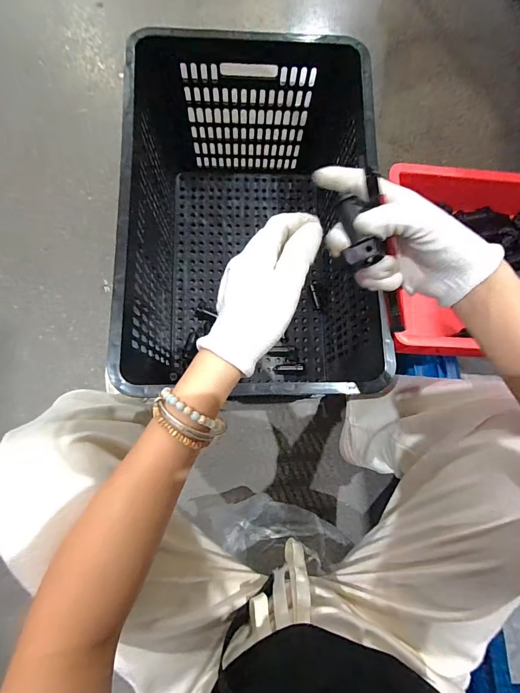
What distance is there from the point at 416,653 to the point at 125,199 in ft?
2.084

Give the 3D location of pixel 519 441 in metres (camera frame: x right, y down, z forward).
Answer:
(0.218, 0.080, 0.293)

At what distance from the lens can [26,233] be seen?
77.2 centimetres

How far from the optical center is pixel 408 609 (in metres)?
0.373

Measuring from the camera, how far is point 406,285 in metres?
0.295

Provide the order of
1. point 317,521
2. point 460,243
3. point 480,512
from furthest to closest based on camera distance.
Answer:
point 317,521, point 480,512, point 460,243

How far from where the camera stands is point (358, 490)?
71.7 centimetres

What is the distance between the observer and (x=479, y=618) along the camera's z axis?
33.8cm

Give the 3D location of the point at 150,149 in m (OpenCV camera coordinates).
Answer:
(-0.187, -0.336, 0.592)

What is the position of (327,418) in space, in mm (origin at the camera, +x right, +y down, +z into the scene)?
(144, 154, 742)

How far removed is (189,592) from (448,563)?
25.9cm

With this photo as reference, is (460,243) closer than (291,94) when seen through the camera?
Yes

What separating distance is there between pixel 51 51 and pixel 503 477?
126.2cm

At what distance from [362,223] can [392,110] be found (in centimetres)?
88.4

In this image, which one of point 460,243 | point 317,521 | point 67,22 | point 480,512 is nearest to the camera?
point 460,243

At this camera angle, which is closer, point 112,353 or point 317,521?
point 112,353

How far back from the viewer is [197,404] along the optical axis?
0.783ft

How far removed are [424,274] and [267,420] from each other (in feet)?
1.693

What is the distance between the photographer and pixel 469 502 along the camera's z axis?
32.6 centimetres

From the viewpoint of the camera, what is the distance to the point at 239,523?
0.561 meters

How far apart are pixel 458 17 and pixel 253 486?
4.359 ft

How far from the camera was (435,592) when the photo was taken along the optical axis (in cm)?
35.8

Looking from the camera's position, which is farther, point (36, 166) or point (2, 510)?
point (36, 166)
